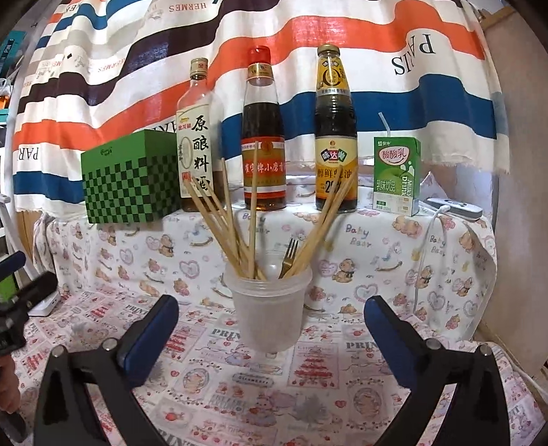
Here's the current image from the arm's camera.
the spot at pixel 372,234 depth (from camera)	26 centimeters
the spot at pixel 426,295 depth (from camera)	27 centimeters
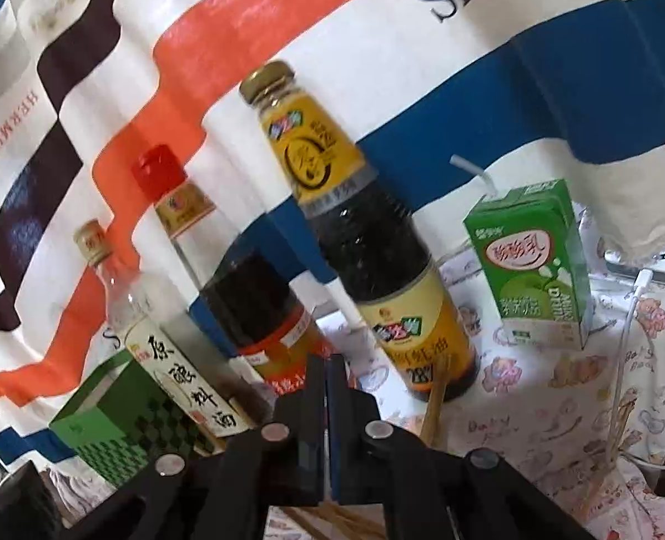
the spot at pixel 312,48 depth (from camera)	18 centimeters
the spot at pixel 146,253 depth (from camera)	25 centimeters
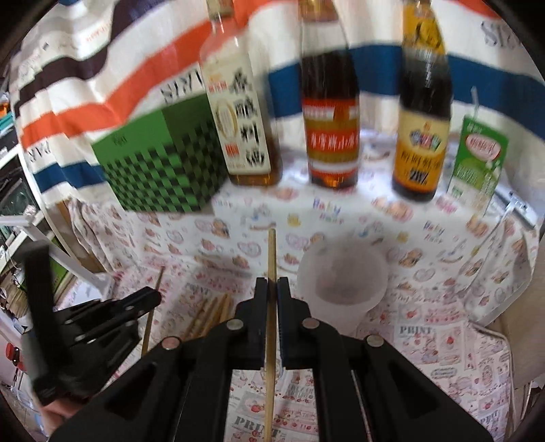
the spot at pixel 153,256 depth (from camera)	40 centimeters
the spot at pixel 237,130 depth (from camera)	21 centimeters
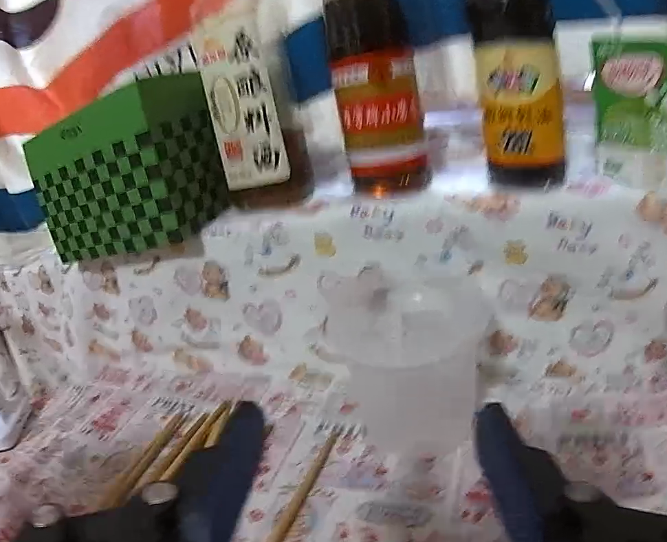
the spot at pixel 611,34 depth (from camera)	23 centimeters
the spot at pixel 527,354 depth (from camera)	30 centimeters
